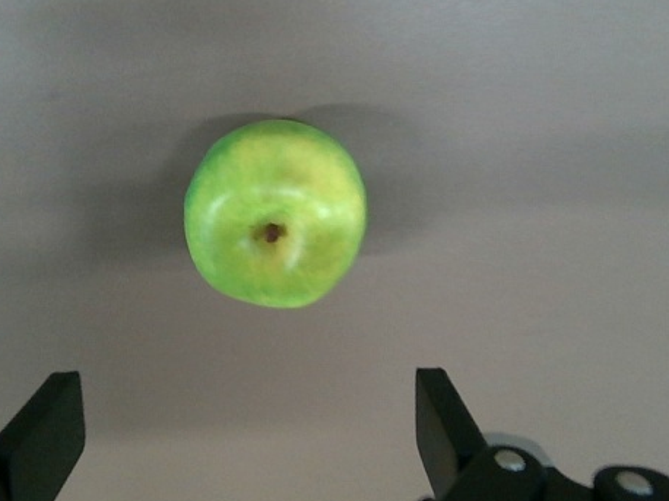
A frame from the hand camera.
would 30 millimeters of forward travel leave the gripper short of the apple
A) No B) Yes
B) Yes
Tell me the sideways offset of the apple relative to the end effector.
Right 7 millimeters.
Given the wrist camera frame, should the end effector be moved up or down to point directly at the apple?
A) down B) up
B) up
